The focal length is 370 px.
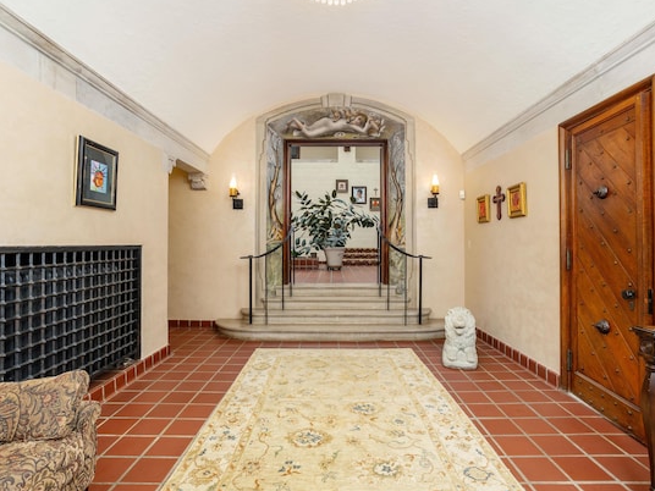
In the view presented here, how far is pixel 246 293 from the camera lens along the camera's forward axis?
5.07 m

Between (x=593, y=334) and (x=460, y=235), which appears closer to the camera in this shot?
(x=593, y=334)

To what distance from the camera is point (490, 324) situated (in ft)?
13.9

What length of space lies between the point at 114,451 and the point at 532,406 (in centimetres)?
277

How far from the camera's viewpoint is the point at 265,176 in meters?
5.09

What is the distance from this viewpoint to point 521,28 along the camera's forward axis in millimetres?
2636

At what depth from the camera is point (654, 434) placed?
160 centimetres

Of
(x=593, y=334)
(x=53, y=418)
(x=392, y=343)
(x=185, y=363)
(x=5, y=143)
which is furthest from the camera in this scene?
(x=392, y=343)

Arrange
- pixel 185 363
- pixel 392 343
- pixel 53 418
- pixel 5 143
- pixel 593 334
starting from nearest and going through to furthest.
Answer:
1. pixel 53 418
2. pixel 5 143
3. pixel 593 334
4. pixel 185 363
5. pixel 392 343

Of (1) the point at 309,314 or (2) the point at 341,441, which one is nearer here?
(2) the point at 341,441

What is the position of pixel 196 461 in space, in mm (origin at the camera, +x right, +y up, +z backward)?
(-701, -1152, -1971)

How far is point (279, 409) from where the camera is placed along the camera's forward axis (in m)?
2.58

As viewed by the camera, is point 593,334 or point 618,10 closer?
point 618,10

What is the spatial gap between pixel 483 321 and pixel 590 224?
6.84 feet

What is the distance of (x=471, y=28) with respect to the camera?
2.88 meters

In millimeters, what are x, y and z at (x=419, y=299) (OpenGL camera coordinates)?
(1178, -694, -4685)

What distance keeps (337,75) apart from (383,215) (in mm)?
2170

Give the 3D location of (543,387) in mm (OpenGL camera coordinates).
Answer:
(1772, -1169, -3010)

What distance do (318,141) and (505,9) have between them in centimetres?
318

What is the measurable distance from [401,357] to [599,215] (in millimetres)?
2123

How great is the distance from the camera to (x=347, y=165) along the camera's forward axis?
10937 millimetres

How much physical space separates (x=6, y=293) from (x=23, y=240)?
32cm

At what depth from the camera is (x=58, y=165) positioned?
7.91ft
